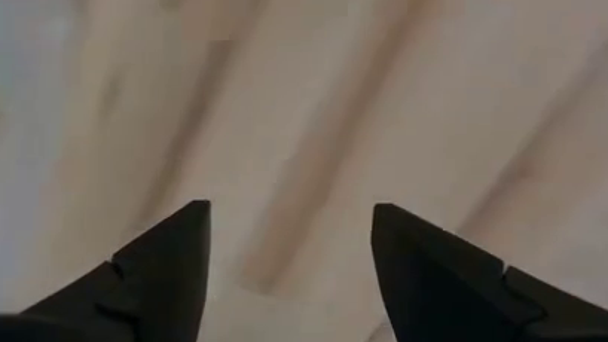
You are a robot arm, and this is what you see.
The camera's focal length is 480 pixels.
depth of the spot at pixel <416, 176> 24.1 centimeters
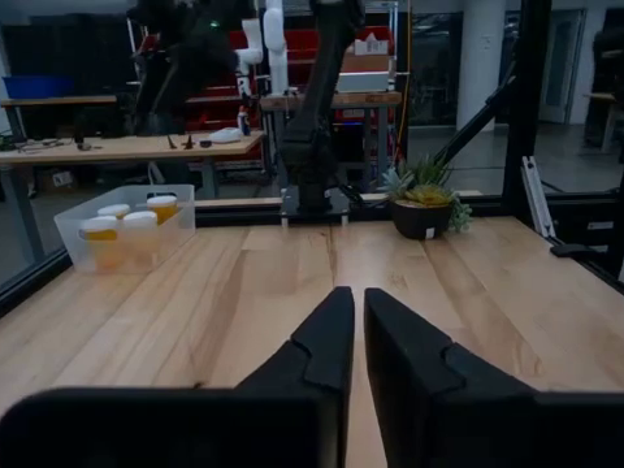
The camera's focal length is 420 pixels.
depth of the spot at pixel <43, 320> 48.8 centimeters
